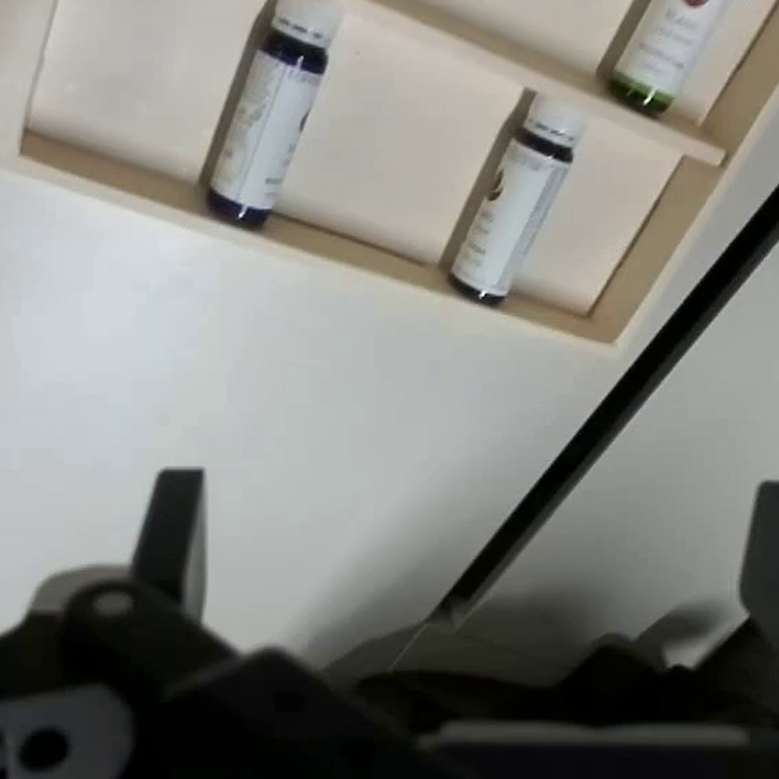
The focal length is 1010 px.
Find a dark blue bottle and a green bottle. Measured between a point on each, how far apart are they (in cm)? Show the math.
Dark blue bottle: at (271, 118), depth ≈ 34.1 cm
Green bottle: at (680, 11), depth ≈ 34.7 cm
Offset across the image ≈ 14.5 cm
Depth offset = 34.7 − 34.1 = 0.6 cm
Distance = √(offset across the image² + depth offset²) = √(14.5² + 0.6²) = 14.5 cm
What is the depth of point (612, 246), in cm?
41.1
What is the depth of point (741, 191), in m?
0.41
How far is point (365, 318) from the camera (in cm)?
41.1
